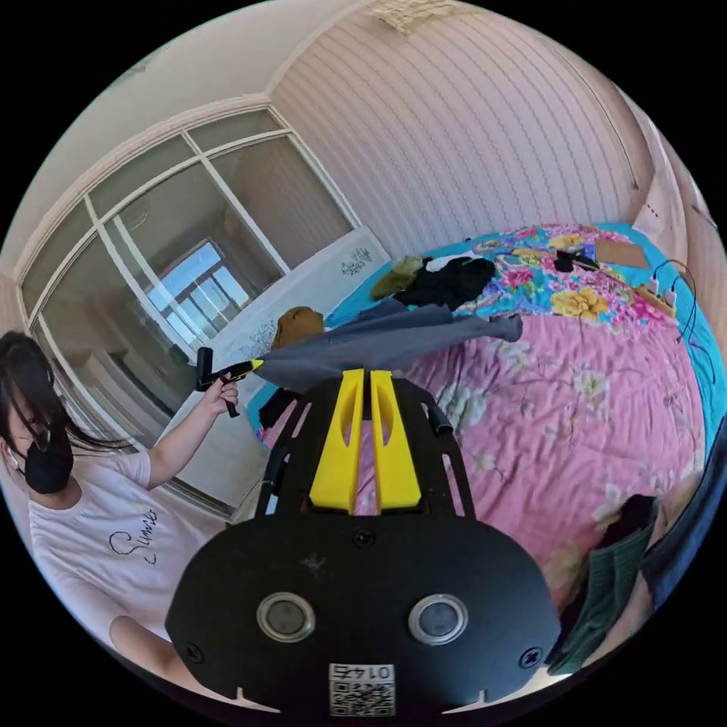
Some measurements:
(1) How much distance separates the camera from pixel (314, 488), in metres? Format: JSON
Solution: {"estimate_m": 0.061}
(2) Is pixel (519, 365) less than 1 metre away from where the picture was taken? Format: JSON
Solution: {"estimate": true}
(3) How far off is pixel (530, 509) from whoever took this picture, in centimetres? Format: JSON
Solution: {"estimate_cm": 25.3}
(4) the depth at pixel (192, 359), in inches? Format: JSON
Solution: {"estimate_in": 41.6}
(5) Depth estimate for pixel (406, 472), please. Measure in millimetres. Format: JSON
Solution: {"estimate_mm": 66}
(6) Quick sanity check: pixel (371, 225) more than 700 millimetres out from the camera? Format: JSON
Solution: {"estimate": true}
